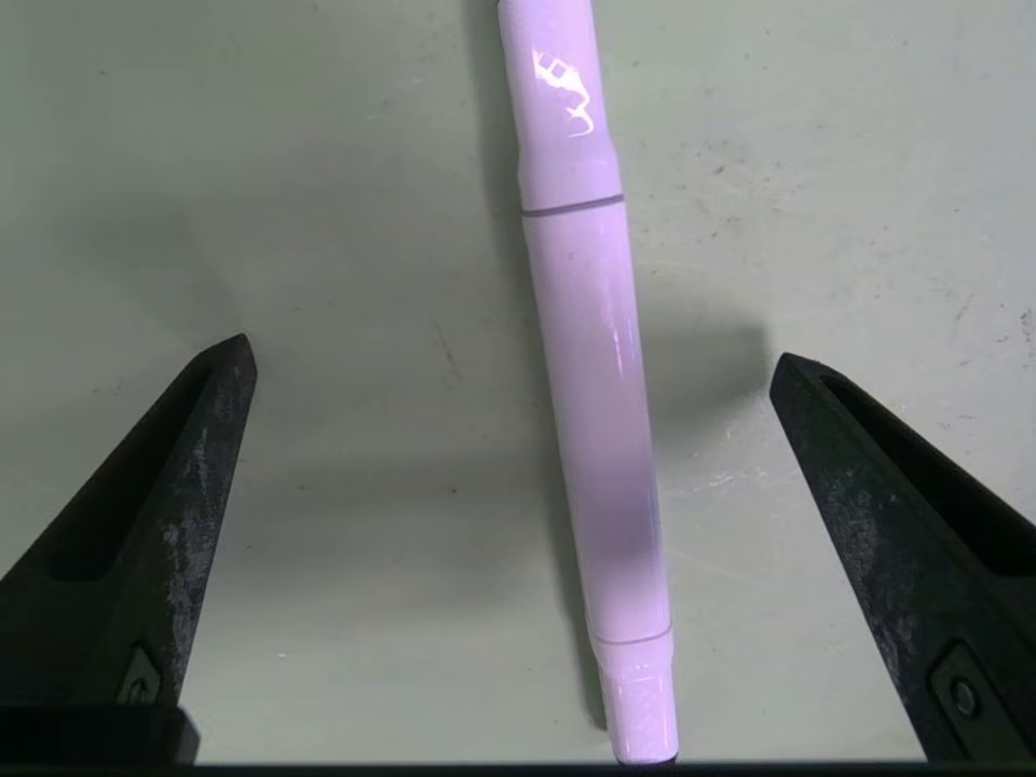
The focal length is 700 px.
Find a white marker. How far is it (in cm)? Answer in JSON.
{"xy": [593, 432], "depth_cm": 11.6}
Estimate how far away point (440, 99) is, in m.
0.112
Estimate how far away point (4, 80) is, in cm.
10.7
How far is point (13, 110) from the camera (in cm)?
10.8
